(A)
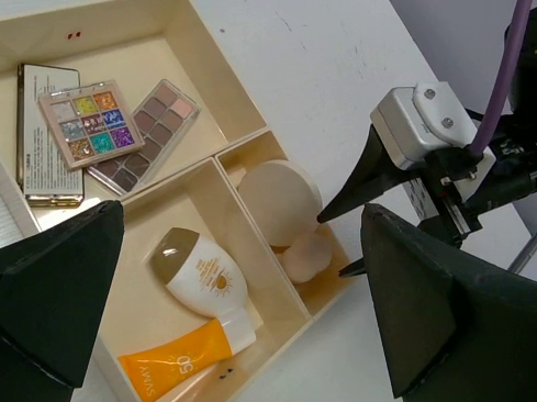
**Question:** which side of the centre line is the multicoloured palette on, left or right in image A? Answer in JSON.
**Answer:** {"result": "left"}

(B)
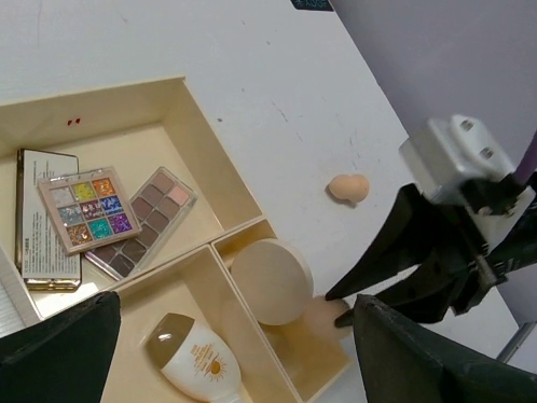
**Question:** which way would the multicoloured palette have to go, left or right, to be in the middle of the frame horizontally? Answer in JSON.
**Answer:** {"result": "right"}

